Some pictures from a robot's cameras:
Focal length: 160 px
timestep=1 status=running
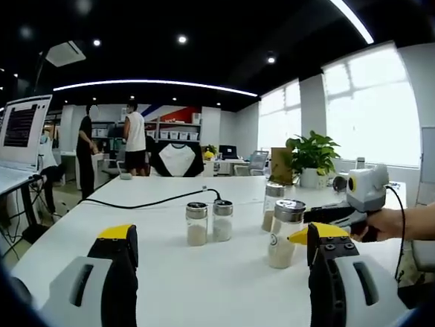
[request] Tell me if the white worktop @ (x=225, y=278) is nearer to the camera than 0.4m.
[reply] Yes
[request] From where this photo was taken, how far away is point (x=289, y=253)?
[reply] Approx. 0.211m
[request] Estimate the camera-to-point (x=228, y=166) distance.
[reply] Approx. 4.612m
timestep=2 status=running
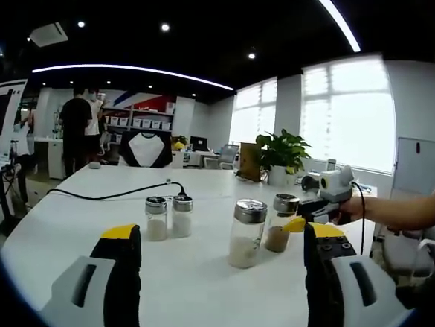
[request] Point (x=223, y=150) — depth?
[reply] Approx. 3.000m
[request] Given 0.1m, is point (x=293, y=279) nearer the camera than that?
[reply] No
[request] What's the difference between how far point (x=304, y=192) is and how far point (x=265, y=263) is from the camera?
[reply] Approx. 0.550m
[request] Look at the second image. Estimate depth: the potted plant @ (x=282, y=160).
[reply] Approx. 0.902m
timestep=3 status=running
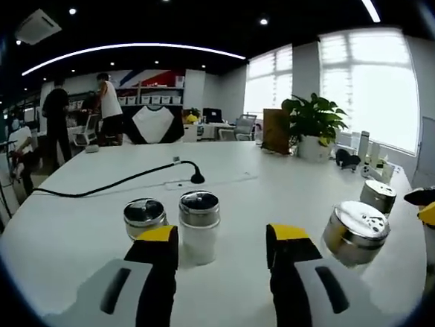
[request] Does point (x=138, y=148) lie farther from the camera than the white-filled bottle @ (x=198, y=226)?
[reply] Yes
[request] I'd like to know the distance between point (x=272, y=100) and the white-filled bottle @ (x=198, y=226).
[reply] Approx. 3.415m
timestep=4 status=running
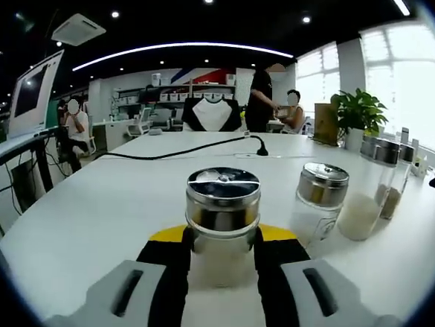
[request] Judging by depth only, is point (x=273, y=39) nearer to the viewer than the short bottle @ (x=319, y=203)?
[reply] No
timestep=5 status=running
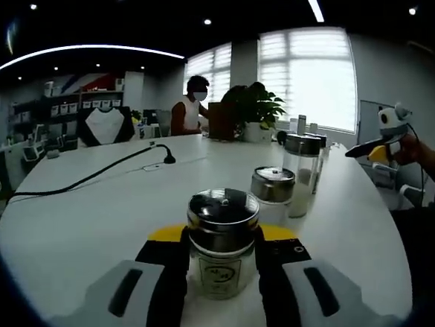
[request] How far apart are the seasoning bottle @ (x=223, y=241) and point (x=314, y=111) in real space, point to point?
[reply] Approx. 2.480m
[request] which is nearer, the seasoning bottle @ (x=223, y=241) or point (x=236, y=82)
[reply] The seasoning bottle @ (x=223, y=241)
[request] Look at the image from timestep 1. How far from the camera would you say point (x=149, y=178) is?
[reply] Approx. 0.971m
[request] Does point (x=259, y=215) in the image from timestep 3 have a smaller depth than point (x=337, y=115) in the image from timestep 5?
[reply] Yes
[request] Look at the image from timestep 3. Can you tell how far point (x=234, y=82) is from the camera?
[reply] Approx. 4.248m
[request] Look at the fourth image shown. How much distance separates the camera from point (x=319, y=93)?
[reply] Approx. 2.617m
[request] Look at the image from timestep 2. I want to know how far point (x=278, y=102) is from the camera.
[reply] Approx. 2.819m
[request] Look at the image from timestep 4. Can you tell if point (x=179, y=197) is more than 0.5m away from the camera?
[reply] No
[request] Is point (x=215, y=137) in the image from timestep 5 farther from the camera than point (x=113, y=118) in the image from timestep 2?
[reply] No
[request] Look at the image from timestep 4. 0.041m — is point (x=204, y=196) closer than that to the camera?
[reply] No
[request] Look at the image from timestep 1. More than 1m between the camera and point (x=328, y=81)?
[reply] Yes
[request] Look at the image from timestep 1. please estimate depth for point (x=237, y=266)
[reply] Approx. 0.230m
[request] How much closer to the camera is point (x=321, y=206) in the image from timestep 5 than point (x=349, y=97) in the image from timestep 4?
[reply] 0.346m
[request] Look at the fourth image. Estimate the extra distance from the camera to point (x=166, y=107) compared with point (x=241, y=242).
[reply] Approx. 4.464m
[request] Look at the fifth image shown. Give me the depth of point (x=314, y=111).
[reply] Approx. 1.922m
